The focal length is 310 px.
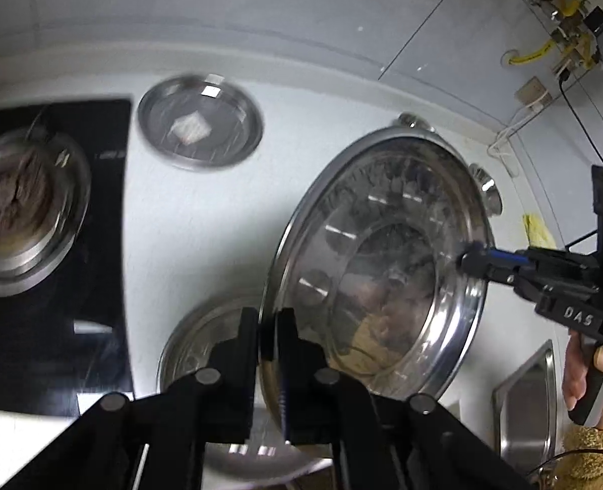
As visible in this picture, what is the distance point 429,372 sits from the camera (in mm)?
164

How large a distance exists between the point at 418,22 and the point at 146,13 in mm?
419

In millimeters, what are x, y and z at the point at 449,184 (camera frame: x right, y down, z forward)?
(83, -33, 157)

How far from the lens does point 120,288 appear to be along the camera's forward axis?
257mm

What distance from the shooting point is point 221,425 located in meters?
0.063

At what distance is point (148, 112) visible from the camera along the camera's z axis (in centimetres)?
33.9

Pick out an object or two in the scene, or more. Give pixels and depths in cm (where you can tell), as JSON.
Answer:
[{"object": "black gas hob", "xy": [5, 218], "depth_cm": 20.0}, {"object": "steel sink", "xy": [525, 404]}, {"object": "large steel plate", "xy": [379, 267], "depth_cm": 14.4}, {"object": "small steel plate", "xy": [199, 127], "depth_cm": 36.9}, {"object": "white counter", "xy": [192, 218], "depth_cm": 32.0}]

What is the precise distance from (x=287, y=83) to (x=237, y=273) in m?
0.335

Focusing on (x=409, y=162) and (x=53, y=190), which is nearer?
(x=409, y=162)

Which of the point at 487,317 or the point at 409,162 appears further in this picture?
the point at 487,317

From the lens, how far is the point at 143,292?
0.884ft

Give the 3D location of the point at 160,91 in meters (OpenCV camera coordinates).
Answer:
(-0.188, -0.210, 0.353)

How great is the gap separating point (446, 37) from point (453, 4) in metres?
0.075

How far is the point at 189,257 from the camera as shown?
303mm

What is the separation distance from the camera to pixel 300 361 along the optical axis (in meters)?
0.085

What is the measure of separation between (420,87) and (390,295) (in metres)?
0.562

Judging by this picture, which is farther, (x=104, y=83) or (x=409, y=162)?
(x=104, y=83)

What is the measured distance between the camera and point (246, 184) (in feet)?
1.197
